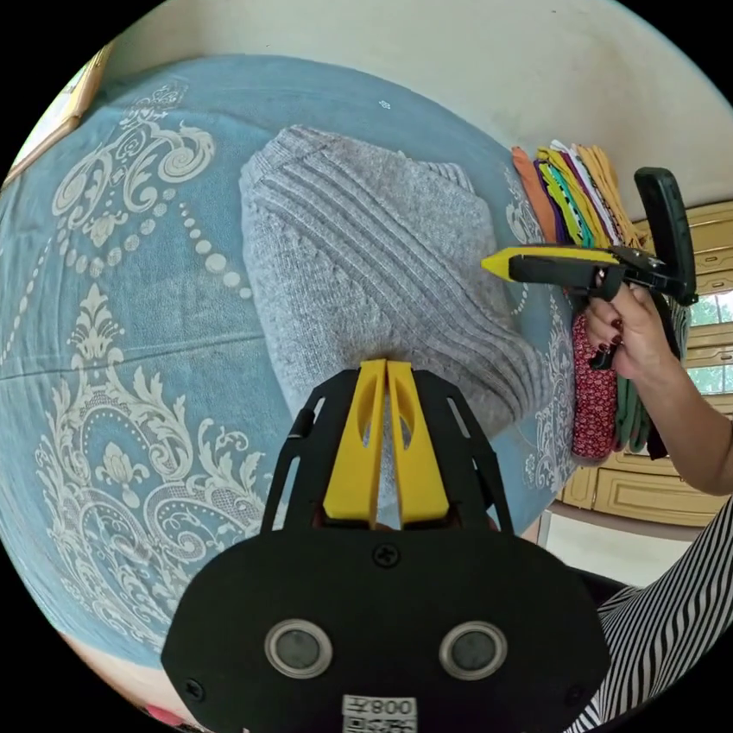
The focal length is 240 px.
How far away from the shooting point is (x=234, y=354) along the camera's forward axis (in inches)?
8.79

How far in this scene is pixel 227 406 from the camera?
0.219 m

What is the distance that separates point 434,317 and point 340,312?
0.094 m

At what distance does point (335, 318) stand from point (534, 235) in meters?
0.711

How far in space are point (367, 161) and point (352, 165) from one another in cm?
2.4

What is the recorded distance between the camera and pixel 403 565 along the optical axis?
44 mm

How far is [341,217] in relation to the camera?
0.191m

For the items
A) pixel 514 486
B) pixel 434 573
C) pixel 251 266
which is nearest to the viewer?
pixel 434 573

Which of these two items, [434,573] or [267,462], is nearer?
[434,573]

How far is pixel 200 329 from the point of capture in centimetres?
21.1

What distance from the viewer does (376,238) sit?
20.4 cm

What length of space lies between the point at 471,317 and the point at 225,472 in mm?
304

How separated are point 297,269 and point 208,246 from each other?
0.435 feet

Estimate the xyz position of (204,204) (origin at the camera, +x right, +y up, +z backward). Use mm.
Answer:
(-189, 185, -207)

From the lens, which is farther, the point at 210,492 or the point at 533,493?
the point at 533,493

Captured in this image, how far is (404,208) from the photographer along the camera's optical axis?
0.225 m

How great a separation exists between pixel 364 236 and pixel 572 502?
2.830 meters

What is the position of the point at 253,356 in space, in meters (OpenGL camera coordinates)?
(-0.114, 0.011, -0.230)

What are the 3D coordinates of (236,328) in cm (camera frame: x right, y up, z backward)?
(-13.1, 3.8, -22.5)

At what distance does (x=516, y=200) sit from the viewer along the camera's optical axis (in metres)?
0.515

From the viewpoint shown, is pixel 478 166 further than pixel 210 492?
Yes

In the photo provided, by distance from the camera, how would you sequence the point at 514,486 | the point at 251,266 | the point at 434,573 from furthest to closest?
the point at 514,486 > the point at 251,266 > the point at 434,573

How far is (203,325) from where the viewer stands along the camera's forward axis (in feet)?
0.696
